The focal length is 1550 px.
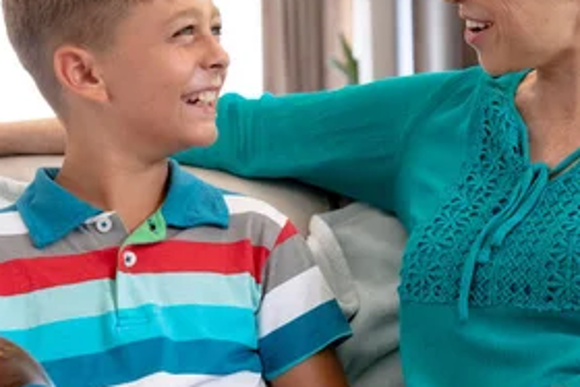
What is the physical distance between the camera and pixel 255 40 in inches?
370

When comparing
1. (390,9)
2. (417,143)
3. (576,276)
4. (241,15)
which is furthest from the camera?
(241,15)

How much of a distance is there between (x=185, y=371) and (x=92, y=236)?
16 cm

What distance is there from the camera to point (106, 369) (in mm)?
1465

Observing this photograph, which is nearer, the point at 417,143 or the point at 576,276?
the point at 576,276

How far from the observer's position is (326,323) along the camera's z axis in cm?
152

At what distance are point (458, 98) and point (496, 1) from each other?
169 mm

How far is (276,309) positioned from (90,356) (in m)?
0.19

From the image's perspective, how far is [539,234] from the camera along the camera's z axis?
140 cm

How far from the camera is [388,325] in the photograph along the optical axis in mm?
1664

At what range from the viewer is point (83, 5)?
1562mm

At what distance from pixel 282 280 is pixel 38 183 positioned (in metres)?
0.26

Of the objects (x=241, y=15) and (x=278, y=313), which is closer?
(x=278, y=313)

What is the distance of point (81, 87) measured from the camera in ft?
5.17

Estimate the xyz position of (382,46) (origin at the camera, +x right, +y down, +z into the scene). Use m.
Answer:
(0.23, -0.36, 3.79)

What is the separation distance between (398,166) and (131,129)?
11.9 inches

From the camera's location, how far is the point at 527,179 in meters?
1.46

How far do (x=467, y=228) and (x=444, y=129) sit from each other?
180 mm

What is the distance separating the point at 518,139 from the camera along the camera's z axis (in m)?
1.52

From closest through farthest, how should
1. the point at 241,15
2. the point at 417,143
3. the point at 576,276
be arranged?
the point at 576,276
the point at 417,143
the point at 241,15

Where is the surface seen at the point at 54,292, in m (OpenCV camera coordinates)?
(-0.22, 0.09, 1.49)

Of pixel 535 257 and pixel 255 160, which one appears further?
pixel 255 160

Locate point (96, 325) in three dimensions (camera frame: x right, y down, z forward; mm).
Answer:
(-183, 125, 1476)
